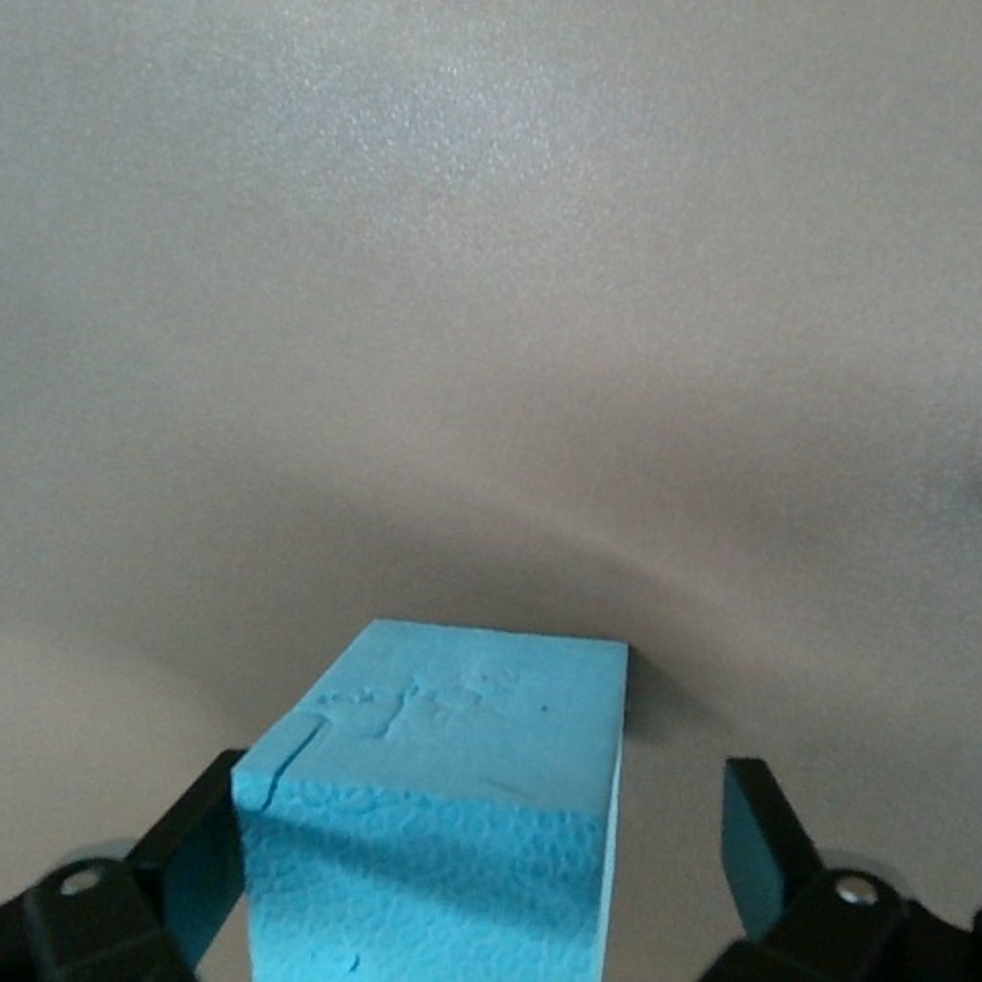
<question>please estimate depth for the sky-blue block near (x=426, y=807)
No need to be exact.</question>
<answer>Around 12 cm</answer>
